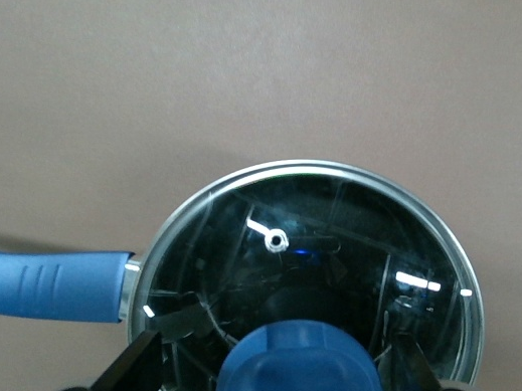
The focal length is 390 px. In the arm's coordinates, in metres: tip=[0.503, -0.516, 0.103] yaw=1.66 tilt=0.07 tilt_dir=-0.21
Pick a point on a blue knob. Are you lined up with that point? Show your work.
Blue knob: pixel (300, 375)
Going straight down, the gripper lands at: (278, 340)
Offset right in the image ≈ 0.010 m
Offset up in the image ≈ 0.003 m
Image right, in the arm's axes = (cos(yaw), sin(yaw)) = (cos(1.66), sin(1.66)) = (-0.089, 0.996)
Image up, in the arm's axes = (-sin(yaw), cos(yaw)) = (-0.996, -0.089)
Move = offset right × image right + offset up × image up = 0.010 × (-0.089, 0.996) + 0.003 × (-0.996, -0.089) = (-0.004, 0.010) m
New position = tip + move = (0.503, -0.516) + (-0.004, 0.010) = (0.499, -0.506) m
Distance to move = √((-0.004)² + 0.010²) = 0.011 m
Lined up (within 0.02 m)? 0.011 < 0.02, so yes
